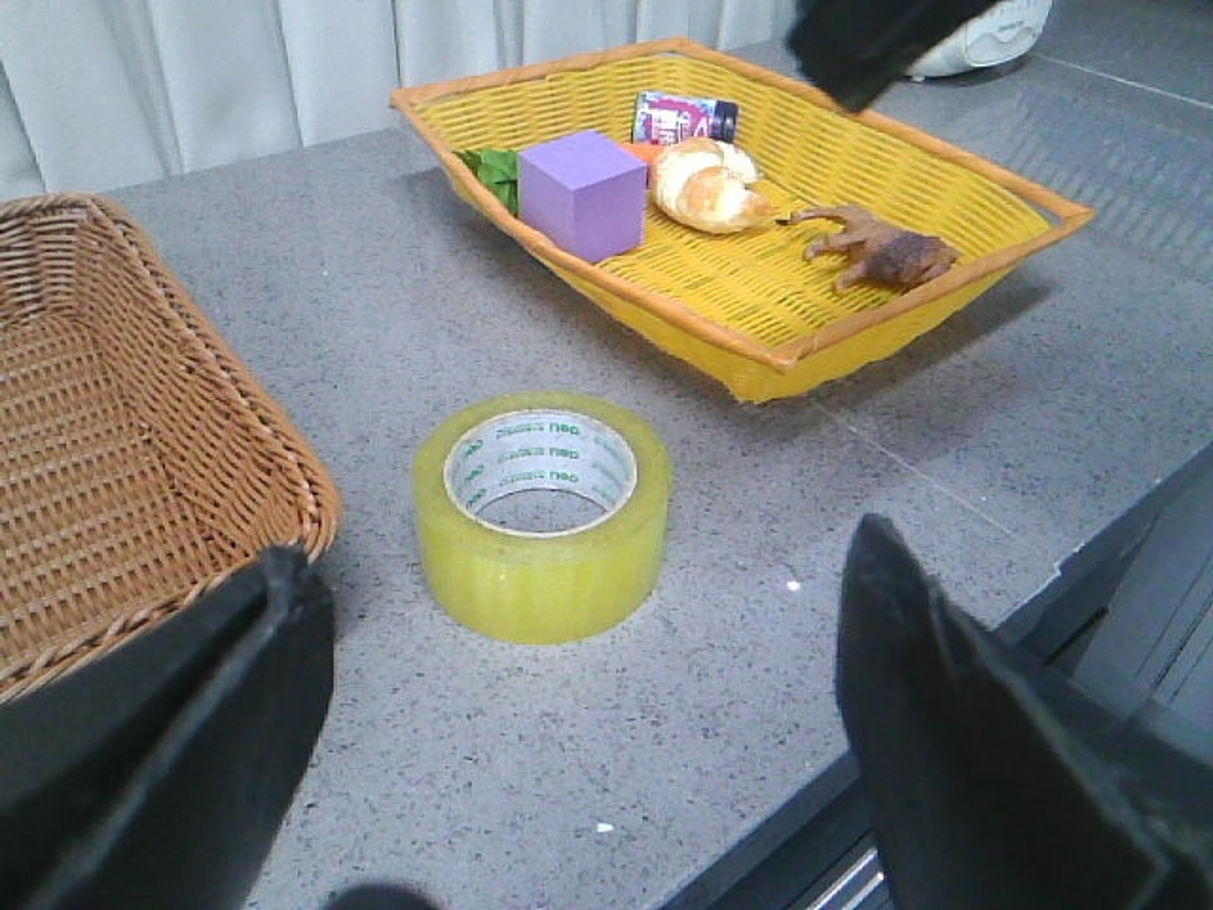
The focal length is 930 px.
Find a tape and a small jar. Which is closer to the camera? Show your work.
Tape: pixel (533, 586), depth ≈ 36.2 cm
Small jar: pixel (668, 118), depth ≈ 70.1 cm
Comparison: 36.2 < 70.1
Closer: tape
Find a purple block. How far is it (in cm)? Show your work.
Pixel: (579, 181)
Endpoints: (520, 196), (645, 196)
Size in pixels = 645 − 520 = 125 px
True size ≈ 8.1 cm
Distance from the camera = focal length × true size ÷ size in pixels = 930 × 8.1 ÷ 125 = 60.3 cm
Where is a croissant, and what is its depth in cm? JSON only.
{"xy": [702, 179], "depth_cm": 63.1}
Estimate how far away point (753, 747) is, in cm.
34.9
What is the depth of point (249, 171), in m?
0.725
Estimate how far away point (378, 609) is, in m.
0.393
